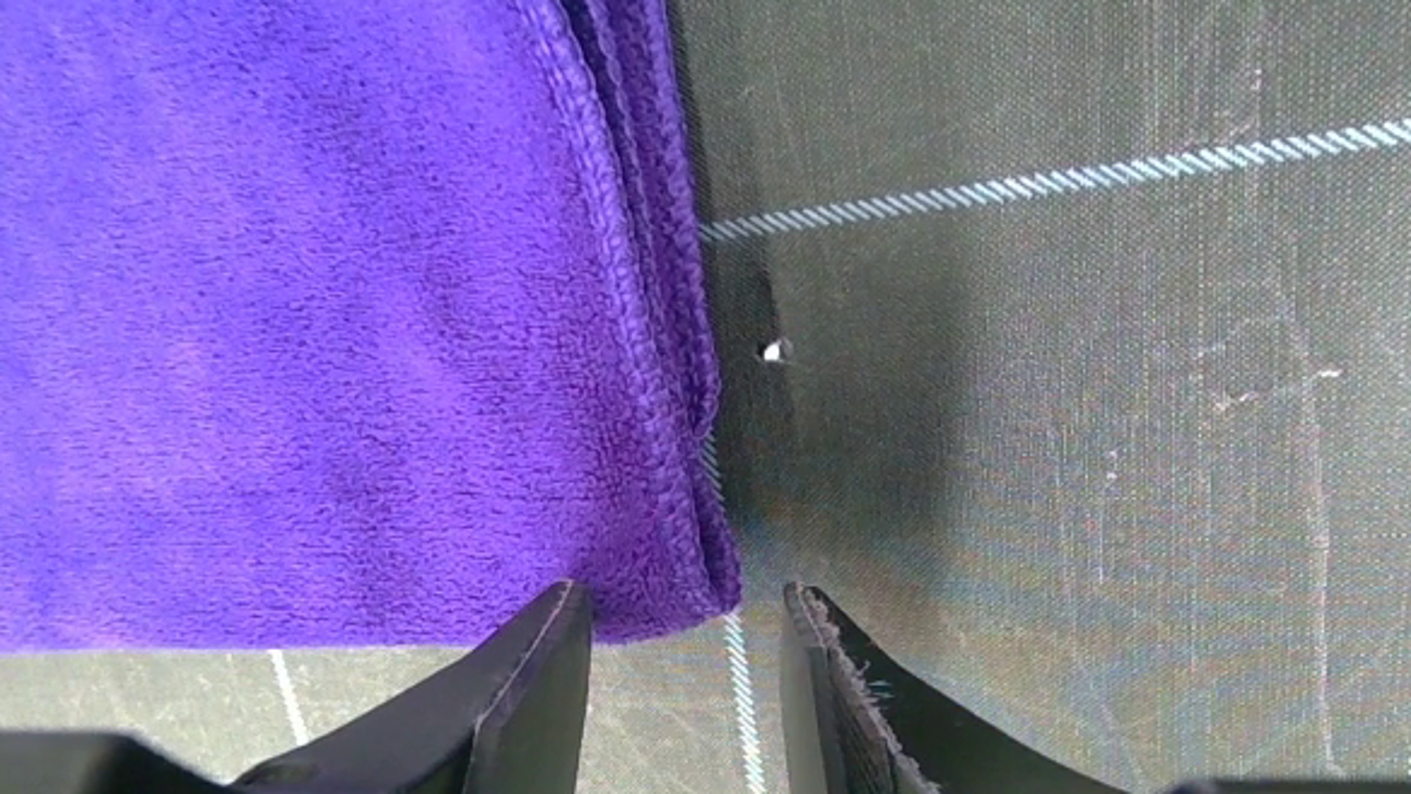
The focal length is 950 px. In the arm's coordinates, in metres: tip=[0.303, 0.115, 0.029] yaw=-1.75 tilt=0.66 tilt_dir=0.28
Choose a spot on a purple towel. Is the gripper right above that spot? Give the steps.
Purple towel: at (317, 336)
Where the gripper would land: (683, 604)
Error right in the image ≈ -0.065 m
Error up in the image ≈ 0.039 m
Image right, in the arm's axes = (cos(yaw), sin(yaw)) = (cos(-1.75), sin(-1.75)) = (-0.178, -0.984)
Image up, in the arm's axes = (-sin(yaw), cos(yaw)) = (0.984, -0.178)
Move = error right × image right + error up × image up = -0.065 × (-0.178, -0.984) + 0.039 × (0.984, -0.178) = (0.050, 0.057) m
Target = tip + move = (0.303, 0.115) + (0.050, 0.057) = (0.353, 0.172) m
Length of the move = √(0.050² + 0.057²) = 0.076 m
Lined up (within 0.02 m)? 0.076 ≥ 0.02, so no
